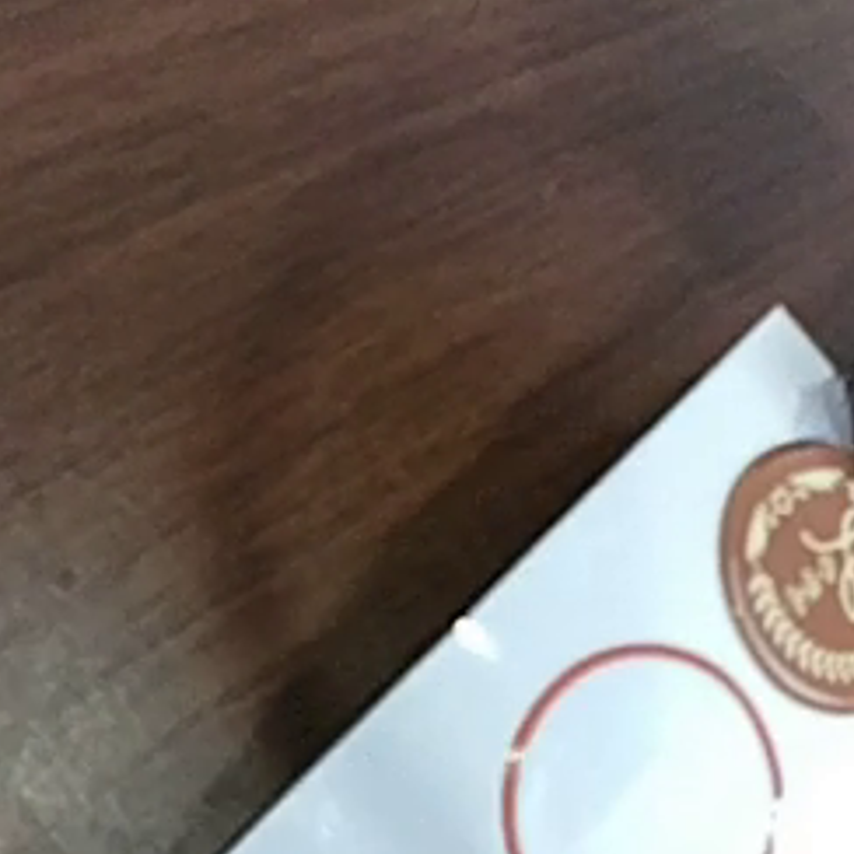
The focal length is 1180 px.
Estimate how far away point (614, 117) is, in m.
0.163
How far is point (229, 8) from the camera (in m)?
0.133
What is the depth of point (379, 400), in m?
0.130
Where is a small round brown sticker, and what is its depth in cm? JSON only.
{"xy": [831, 593], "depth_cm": 13.2}
